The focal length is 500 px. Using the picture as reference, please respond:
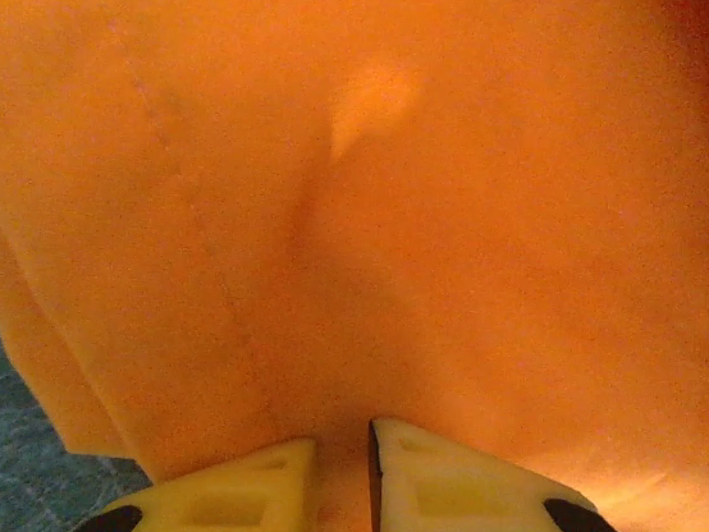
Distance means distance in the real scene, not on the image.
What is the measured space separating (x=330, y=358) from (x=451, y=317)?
24 millimetres

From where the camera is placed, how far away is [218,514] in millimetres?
69

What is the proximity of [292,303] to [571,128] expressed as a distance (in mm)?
61

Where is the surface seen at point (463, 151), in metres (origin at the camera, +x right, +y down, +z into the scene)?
(0.020, -0.021, 0.091)

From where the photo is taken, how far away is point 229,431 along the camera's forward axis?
0.082m

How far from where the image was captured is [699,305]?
0.105 metres

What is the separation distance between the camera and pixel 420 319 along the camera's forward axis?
9.3cm

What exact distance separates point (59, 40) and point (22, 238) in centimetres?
2.7

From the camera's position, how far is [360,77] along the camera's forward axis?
0.274 ft

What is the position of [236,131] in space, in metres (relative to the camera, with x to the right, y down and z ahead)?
(-0.018, -0.021, 0.077)

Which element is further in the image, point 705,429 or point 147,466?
point 705,429

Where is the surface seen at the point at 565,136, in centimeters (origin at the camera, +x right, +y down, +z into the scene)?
(3.9, -2.4, 9.5)

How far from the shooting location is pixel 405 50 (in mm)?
85

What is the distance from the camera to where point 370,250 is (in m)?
0.088

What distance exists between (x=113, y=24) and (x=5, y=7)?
13mm

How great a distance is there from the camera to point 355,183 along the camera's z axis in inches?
3.41

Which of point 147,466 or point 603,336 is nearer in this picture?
point 147,466

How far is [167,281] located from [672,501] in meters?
0.114

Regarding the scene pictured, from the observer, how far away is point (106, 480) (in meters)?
0.081

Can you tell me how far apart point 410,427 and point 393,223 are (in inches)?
1.44

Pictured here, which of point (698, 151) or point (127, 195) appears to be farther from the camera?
point (698, 151)
